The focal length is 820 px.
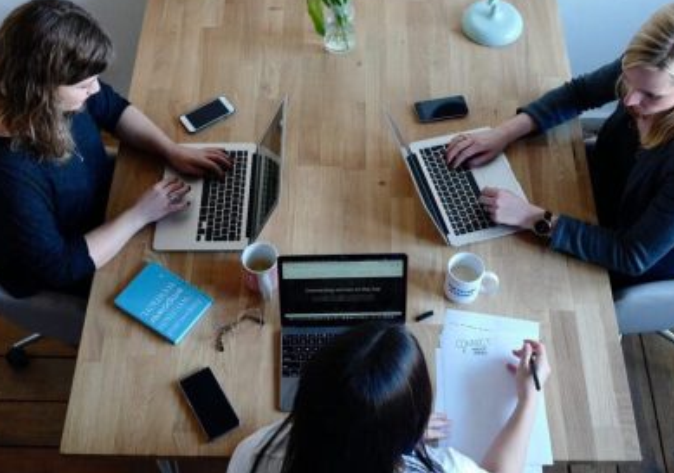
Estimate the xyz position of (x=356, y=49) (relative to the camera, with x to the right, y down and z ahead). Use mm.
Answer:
(49, -475, 2073)

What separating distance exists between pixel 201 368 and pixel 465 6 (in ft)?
3.93

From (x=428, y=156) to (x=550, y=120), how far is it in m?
0.29

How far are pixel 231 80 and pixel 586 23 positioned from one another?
4.04ft

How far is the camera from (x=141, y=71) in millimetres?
2048

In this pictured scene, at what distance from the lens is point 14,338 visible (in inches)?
99.5

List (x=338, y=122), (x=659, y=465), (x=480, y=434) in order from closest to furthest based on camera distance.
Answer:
(x=480, y=434) < (x=338, y=122) < (x=659, y=465)

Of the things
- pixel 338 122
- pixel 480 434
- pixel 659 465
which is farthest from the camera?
pixel 659 465

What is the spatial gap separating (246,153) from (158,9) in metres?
0.57

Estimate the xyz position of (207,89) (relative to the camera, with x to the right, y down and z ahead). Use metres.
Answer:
(-0.32, -0.36, 2.01)

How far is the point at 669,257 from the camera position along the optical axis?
1.78 m

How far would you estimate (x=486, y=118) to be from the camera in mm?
1938

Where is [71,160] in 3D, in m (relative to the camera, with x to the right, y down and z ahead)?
(-0.57, -0.16, 1.75)

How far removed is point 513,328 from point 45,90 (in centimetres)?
101

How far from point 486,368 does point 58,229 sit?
0.92 m

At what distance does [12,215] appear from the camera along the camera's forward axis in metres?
1.61

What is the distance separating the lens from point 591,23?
2.59 metres

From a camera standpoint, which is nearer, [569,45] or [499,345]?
[499,345]

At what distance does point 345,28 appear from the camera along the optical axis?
203 cm

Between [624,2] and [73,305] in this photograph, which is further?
[624,2]

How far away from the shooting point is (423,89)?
199cm

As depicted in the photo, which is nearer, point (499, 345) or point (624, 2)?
point (499, 345)

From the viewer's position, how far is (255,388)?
5.11 ft
